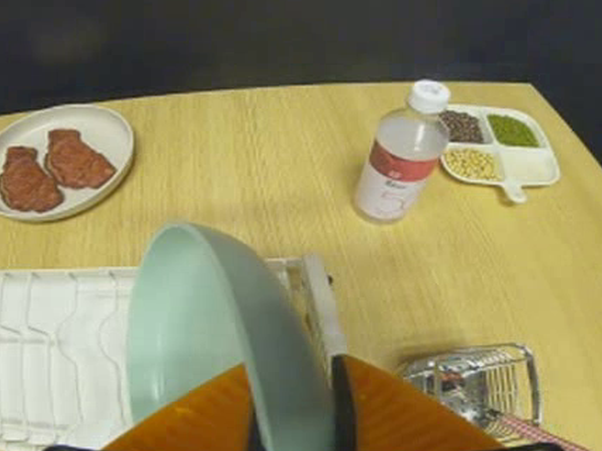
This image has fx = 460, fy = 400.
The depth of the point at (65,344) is 360 mm.
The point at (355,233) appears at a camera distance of 454 mm.
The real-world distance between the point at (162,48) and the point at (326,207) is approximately 349 mm.
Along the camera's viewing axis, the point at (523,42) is 609 mm out.
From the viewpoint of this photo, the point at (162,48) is 570 mm away.
